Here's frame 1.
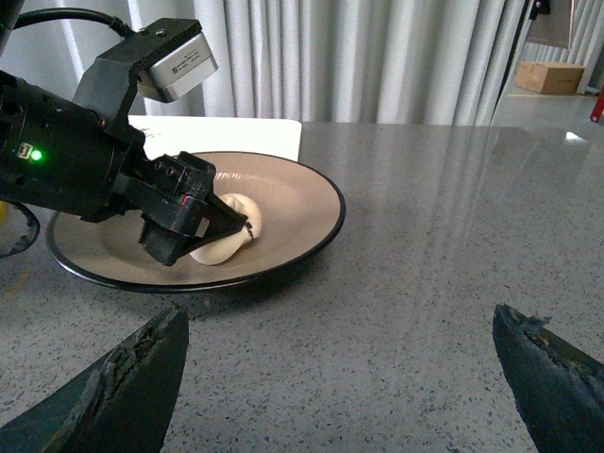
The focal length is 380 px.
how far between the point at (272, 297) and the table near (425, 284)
0.119 m
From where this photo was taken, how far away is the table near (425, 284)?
0.293 m
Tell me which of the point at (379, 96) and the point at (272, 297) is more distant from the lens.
The point at (379, 96)
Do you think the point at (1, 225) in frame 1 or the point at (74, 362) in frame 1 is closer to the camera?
The point at (74, 362) in frame 1
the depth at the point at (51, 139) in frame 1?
0.179 m
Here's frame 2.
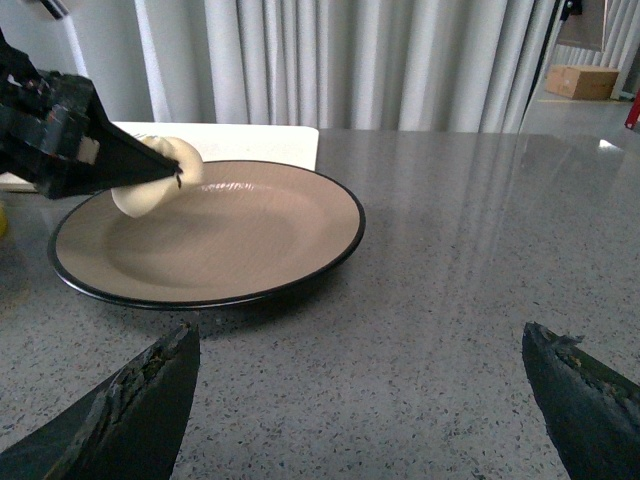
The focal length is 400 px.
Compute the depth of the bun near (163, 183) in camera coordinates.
0.284 m
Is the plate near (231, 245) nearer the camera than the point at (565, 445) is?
No
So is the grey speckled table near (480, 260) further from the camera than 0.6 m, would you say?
No
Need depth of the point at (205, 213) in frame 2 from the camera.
0.357 m
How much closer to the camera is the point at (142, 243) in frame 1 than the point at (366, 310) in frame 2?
0.046 m
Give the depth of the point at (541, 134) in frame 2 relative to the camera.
0.712 m
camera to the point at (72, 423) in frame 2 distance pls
0.064 m
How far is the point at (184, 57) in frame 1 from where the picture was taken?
0.212 m
